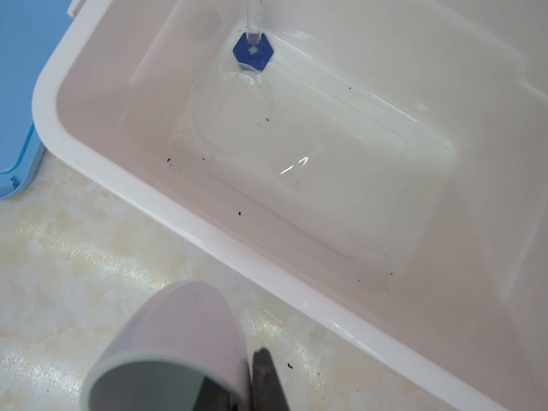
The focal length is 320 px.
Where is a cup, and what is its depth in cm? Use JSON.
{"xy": [180, 343], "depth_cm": 7.9}
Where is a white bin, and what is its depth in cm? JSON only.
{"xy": [439, 181], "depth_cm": 34.4}
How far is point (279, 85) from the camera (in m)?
0.35
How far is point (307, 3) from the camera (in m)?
0.29
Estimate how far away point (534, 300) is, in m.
0.20
